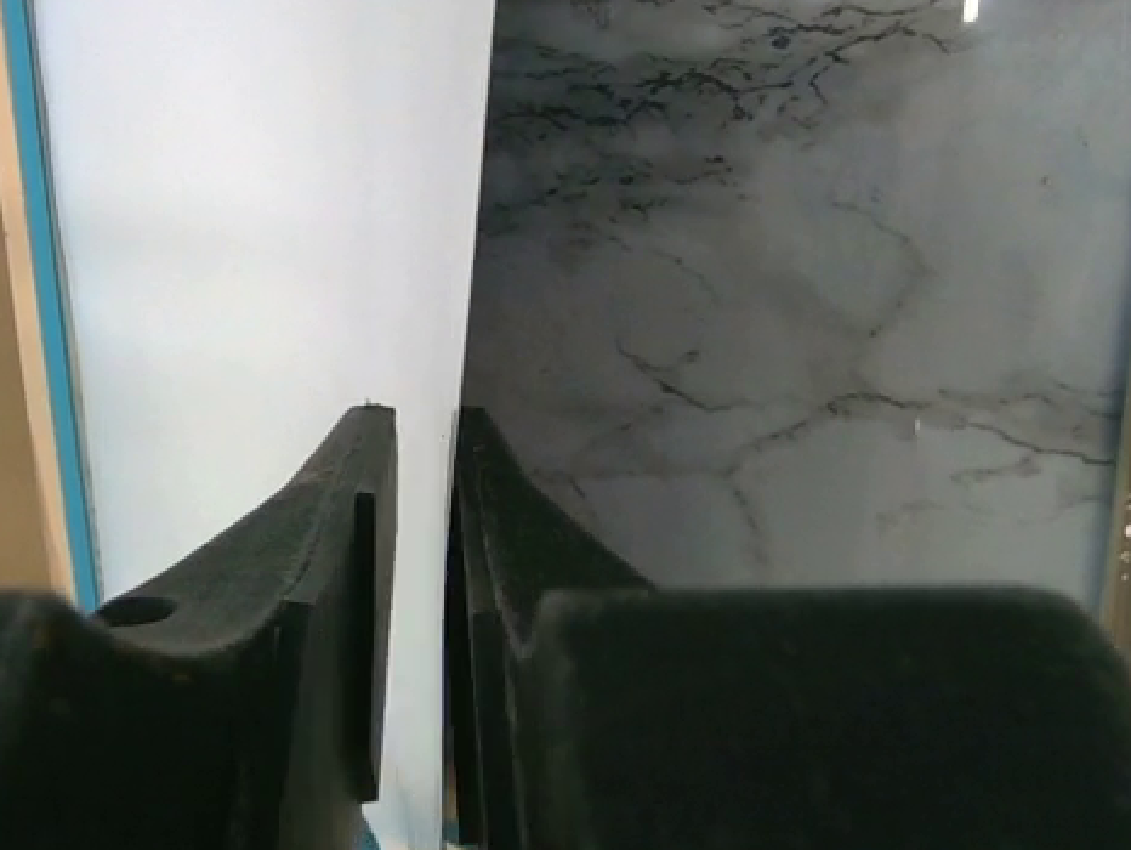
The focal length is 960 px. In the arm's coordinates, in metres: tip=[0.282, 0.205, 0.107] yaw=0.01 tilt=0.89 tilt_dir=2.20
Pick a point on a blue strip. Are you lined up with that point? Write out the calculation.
Blue strip: at (13, 42)
Going straight down, the gripper lands at: (660, 326)
Offset right in the image ≈ -0.211 m
Offset up in the image ≈ 0.075 m
Image right, in the arm's axes = (cos(yaw), sin(yaw)) = (cos(0.01), sin(0.01)) = (1.000, 0.010)
Image up, in the arm's axes = (-sin(yaw), cos(yaw)) = (-0.010, 1.000)
Move = offset right × image right + offset up × image up = -0.211 × (1.000, 0.010) + 0.075 × (-0.010, 1.000) = (-0.212, 0.073) m
Target = tip + move = (0.282, 0.205) + (-0.212, 0.073) = (0.070, 0.278) m
Distance to move = √((-0.212)² + 0.073²) = 0.224 m
Lined up (within 0.02 m)? 0.224 ≥ 0.02, so no
